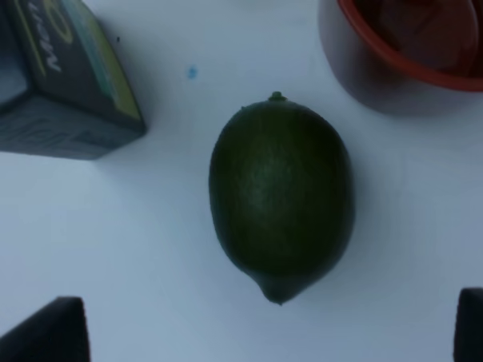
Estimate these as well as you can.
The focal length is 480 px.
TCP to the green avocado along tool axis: 63 millimetres
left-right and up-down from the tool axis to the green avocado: 4 millimetres to the right, then 7 millimetres up
